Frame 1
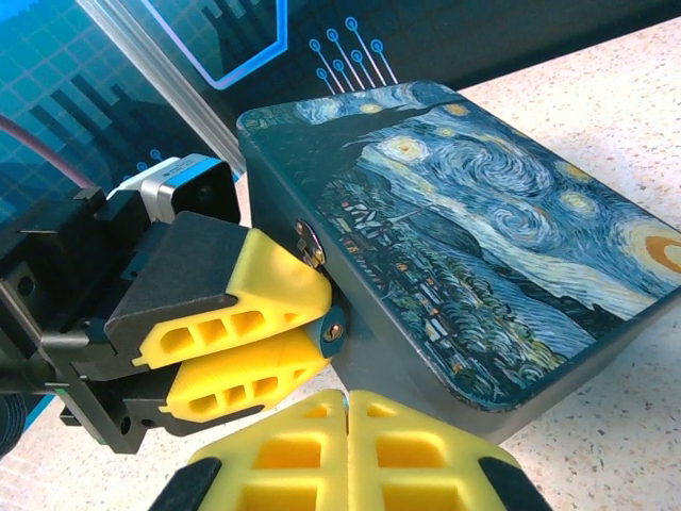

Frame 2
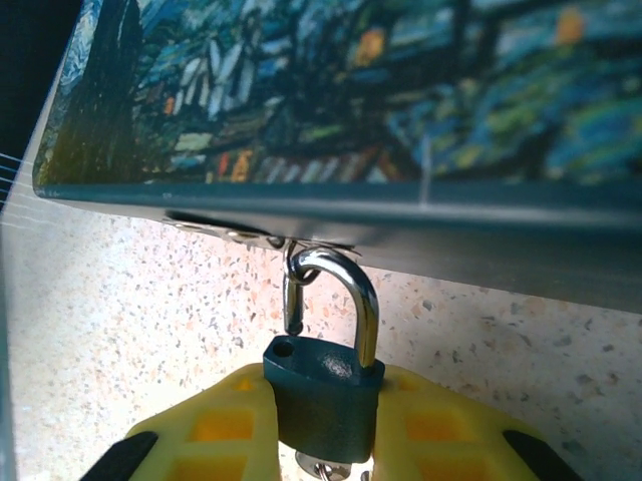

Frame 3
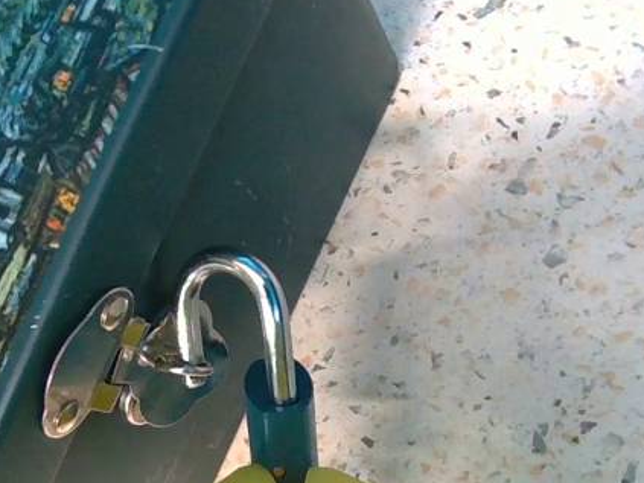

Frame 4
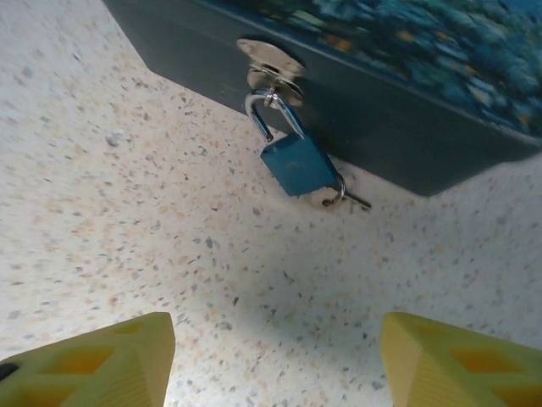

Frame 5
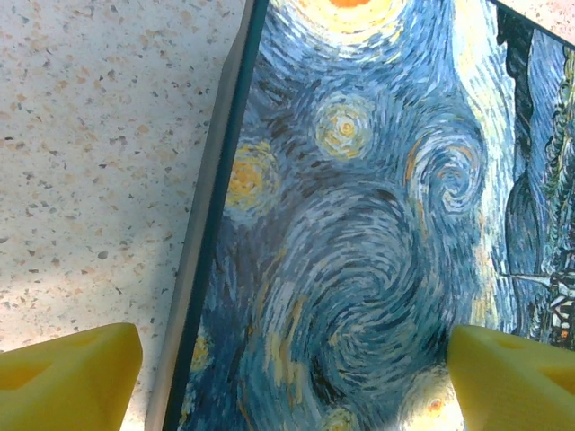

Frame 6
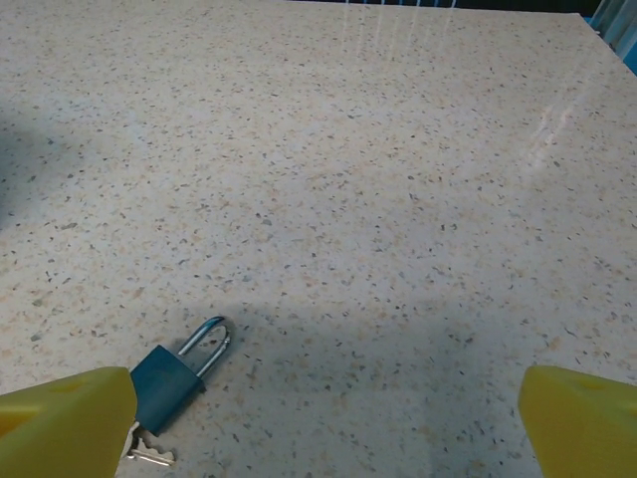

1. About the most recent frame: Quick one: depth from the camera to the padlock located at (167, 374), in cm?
around 14.5 cm
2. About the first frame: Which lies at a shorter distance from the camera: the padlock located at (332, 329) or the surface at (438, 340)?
the surface at (438, 340)
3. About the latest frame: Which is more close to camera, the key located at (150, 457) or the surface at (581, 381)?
the surface at (581, 381)
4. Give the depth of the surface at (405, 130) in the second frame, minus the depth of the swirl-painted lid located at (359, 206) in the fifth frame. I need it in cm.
-4.5 cm
